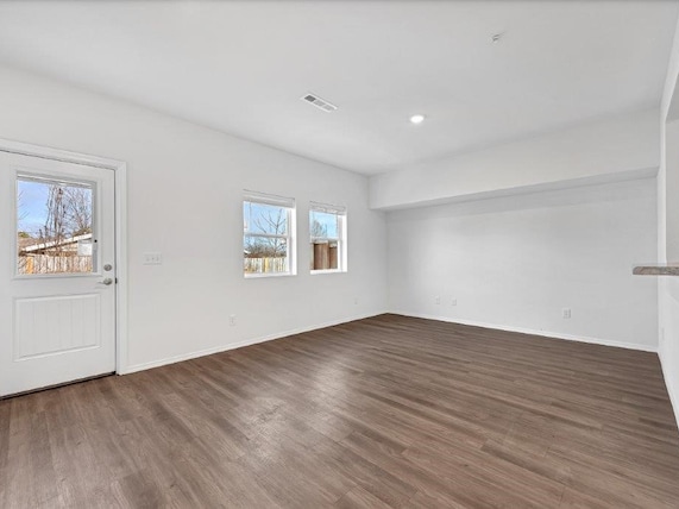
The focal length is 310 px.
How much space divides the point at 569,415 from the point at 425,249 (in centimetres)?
392

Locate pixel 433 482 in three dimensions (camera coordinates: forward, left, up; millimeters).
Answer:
(1611, -495, -1197)

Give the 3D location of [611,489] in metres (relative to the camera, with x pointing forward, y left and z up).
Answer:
(1.54, -1.38, -1.19)

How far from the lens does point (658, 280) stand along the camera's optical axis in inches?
142

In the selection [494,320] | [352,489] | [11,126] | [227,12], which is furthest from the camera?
[494,320]

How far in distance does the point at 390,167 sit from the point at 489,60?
3028 millimetres

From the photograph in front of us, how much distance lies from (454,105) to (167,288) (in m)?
3.74

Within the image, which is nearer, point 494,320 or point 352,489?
point 352,489

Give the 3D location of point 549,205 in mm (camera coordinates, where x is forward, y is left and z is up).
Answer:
(4545, -3142, 737)

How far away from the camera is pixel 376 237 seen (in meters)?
6.38

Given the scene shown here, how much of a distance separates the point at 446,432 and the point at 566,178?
139 inches

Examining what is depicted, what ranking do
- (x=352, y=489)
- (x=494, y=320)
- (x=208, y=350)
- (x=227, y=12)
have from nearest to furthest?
1. (x=352, y=489)
2. (x=227, y=12)
3. (x=208, y=350)
4. (x=494, y=320)

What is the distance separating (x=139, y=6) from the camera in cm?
197

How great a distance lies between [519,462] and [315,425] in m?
1.28

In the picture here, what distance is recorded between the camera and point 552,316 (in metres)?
4.50

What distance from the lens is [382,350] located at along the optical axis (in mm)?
3964

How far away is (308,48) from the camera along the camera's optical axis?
92.4 inches

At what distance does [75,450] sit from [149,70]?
9.49 ft

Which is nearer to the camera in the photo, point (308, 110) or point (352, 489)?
point (352, 489)

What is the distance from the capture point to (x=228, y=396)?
2661mm

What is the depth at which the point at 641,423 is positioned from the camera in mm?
2127

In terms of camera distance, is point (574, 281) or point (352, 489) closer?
point (352, 489)

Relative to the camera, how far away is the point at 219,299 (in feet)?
12.9
